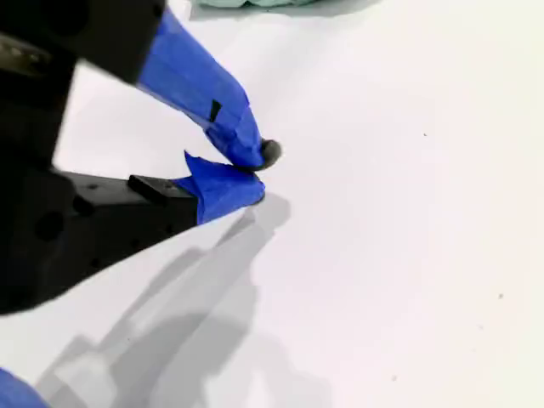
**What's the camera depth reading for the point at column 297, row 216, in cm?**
14.6 centimetres.

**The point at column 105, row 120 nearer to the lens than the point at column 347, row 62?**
No.

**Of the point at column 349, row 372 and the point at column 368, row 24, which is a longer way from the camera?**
The point at column 368, row 24.

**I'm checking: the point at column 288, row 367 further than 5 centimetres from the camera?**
Yes.

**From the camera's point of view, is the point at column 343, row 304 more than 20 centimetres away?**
No.

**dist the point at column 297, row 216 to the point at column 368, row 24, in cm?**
12.8 centimetres.

